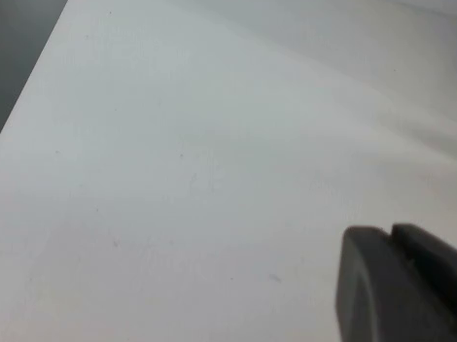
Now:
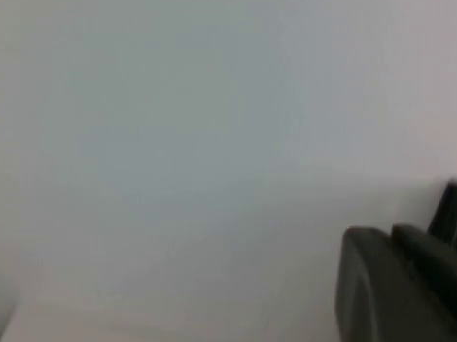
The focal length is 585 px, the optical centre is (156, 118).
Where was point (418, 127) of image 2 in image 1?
out of view
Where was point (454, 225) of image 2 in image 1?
out of view
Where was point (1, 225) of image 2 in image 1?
out of view
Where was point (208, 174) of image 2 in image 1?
out of view
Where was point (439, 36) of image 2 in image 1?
out of view
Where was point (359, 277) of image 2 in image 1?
on the gripper
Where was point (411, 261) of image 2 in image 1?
on the gripper
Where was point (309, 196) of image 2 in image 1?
out of view
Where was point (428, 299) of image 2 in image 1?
on the gripper
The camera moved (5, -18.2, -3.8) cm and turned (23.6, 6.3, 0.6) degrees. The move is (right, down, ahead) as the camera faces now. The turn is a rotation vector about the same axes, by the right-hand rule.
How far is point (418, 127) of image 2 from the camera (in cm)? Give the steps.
In image 1: out of view, so can't triangulate
Depth ≈ 53.7 cm
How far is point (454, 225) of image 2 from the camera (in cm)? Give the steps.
In image 1: out of view, so can't triangulate
Depth ≈ 53.4 cm
